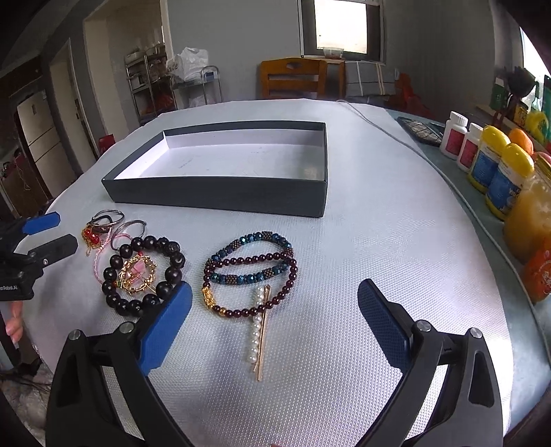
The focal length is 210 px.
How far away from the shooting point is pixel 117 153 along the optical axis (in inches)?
16.18

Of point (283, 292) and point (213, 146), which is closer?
point (283, 292)

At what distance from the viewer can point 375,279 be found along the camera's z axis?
14.6 cm

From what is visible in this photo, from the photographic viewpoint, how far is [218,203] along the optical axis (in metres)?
0.207

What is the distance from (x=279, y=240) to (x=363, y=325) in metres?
0.094

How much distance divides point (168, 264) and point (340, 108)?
54.5 centimetres

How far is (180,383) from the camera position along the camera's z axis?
0.098m

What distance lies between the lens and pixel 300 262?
163 millimetres

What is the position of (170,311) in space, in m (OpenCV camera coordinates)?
(-0.047, 0.039, 0.083)

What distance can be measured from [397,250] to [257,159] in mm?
210

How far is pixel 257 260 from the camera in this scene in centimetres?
16.1

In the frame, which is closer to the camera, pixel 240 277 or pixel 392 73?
pixel 240 277

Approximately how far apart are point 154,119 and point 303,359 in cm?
81.3

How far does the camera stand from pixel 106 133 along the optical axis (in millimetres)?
1632

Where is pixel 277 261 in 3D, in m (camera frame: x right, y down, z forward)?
(0.003, 0.028, 0.165)

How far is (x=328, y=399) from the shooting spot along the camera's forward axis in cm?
8.9

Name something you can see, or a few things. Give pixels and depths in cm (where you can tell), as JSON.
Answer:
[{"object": "pearl hair clip", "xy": [258, 330], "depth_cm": 12.3}, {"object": "big dark bead bracelet", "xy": [145, 272]}, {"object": "shallow dark box", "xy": [220, 196], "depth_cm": 20.0}, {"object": "grey cable", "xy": [396, 139]}]

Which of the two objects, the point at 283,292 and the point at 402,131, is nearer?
the point at 283,292
